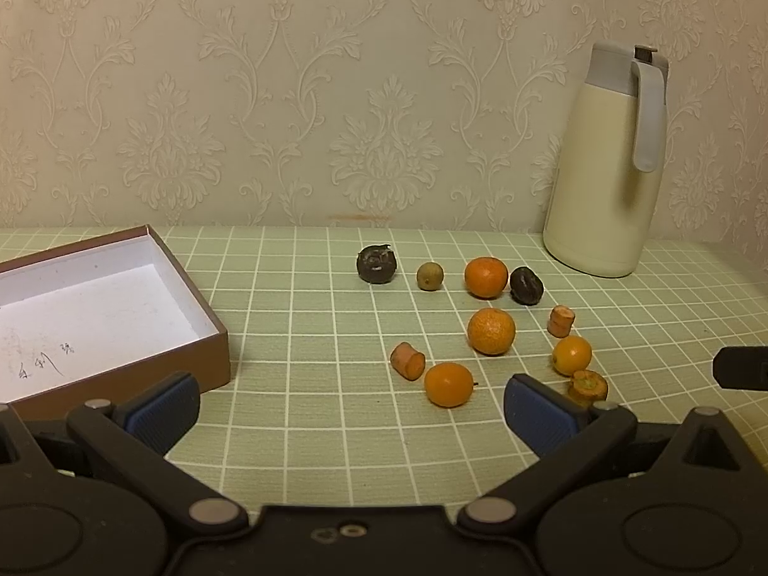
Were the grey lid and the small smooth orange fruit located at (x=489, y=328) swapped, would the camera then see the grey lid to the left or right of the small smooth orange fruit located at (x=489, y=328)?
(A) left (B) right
(A)
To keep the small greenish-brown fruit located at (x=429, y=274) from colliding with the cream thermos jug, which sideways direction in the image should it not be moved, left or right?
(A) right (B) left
(A)
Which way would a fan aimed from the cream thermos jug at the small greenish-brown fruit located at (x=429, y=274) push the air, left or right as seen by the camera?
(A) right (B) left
(B)
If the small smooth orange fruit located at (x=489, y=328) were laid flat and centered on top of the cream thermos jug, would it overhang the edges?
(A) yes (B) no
(B)
